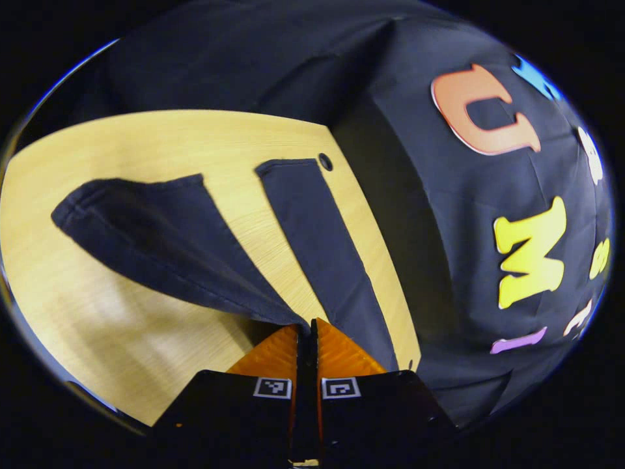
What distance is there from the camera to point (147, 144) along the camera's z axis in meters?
0.15

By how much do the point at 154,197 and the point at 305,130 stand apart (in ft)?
1.29

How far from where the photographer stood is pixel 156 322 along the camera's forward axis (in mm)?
119

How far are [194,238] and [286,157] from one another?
0.24 meters

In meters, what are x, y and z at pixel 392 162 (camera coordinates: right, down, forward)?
(0.198, -0.203, 0.463)

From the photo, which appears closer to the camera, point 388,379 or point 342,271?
point 388,379

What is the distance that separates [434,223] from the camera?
46.5 cm

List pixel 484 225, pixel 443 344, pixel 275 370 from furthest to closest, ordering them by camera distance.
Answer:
pixel 443 344
pixel 484 225
pixel 275 370

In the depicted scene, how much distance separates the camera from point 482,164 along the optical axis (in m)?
0.34

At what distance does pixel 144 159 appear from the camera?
148 mm

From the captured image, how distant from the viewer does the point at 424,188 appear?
17.48 inches

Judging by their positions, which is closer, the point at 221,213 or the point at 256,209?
the point at 221,213

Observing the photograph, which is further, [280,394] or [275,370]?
[275,370]

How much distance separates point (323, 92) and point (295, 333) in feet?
2.08

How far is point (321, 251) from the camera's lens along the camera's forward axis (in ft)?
1.05

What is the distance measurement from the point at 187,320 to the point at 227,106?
62.1cm

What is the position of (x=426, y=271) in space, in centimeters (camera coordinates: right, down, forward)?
(33.3, 12.3, 53.8)

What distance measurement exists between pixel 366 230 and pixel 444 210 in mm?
209

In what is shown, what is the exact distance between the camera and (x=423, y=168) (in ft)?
1.39

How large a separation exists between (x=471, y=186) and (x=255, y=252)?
19.37 inches

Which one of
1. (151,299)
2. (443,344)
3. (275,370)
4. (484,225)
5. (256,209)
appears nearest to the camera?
(275,370)

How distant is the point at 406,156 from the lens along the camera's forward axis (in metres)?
0.43

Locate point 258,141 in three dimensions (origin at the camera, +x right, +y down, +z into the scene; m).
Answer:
(-0.085, -0.168, 0.295)
